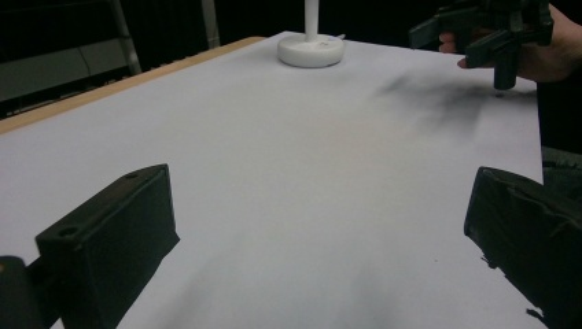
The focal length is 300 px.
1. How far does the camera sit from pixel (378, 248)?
Roughly 20.0 centimeters
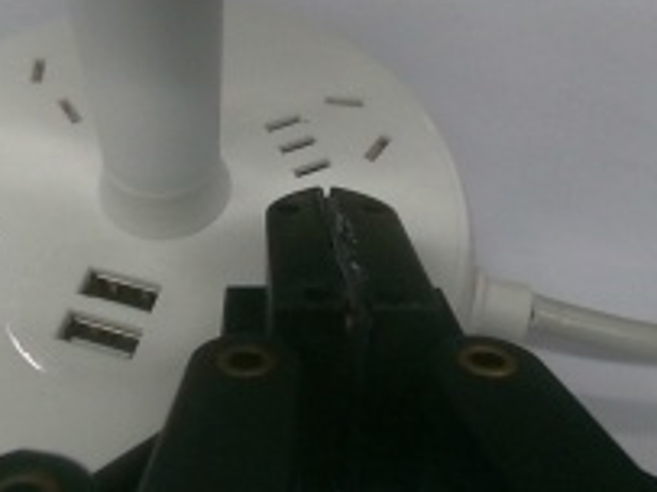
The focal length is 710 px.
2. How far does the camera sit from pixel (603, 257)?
Roughly 17.4 centimeters
